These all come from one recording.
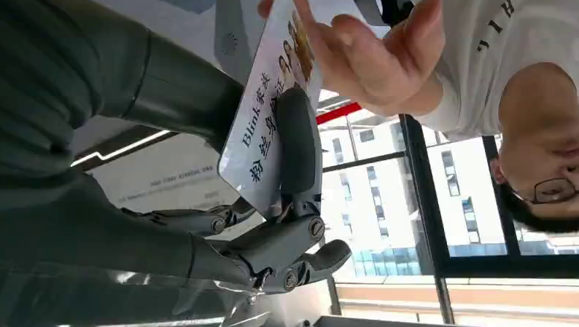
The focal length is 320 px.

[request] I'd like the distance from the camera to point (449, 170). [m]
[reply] About 3.18 metres from the camera.
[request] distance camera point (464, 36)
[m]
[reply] Estimated at 0.66 metres.
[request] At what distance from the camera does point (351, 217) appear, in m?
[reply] It's 3.94 metres away.
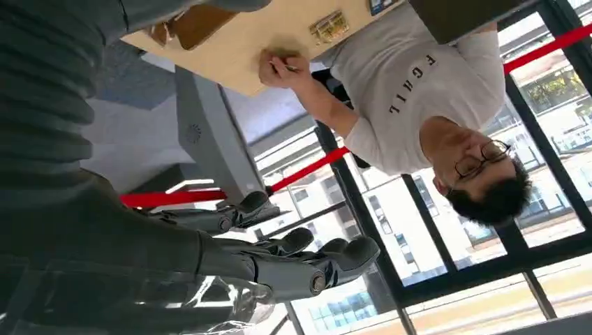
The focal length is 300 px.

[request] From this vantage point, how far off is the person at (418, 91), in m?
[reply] It's about 0.88 metres away.
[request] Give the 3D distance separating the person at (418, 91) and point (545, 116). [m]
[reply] They're about 2.92 metres apart.
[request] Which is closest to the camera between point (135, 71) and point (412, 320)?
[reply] Looks like point (135, 71).
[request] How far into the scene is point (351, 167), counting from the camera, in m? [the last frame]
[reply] 3.73 metres from the camera.
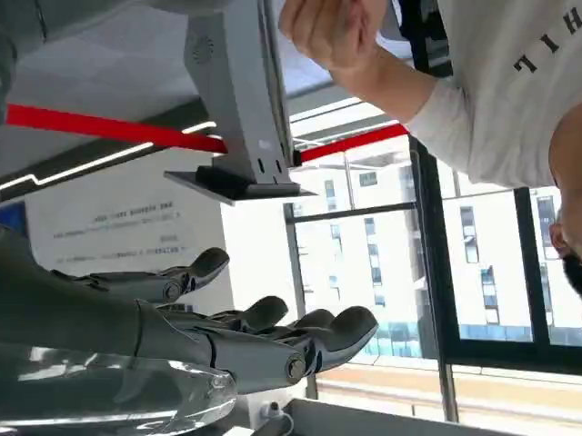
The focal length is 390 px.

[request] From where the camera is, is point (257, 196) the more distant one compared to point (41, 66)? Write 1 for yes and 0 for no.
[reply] 0
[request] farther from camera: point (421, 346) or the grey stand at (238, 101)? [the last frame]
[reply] Point (421, 346) lies farther out.
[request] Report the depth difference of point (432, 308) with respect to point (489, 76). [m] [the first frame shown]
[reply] 2.84 metres farther.
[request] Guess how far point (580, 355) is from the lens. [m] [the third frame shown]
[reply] It's about 2.89 metres away.
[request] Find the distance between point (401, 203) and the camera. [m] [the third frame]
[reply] Somewhere near 3.62 metres.
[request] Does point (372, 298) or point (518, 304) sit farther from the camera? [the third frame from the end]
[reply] point (372, 298)
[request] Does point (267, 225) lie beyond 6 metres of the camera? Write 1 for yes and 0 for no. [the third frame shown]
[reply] 0
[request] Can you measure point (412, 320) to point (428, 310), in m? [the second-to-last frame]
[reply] Close to 0.22 metres.
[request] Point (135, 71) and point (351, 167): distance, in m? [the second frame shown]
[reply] About 2.65 metres.
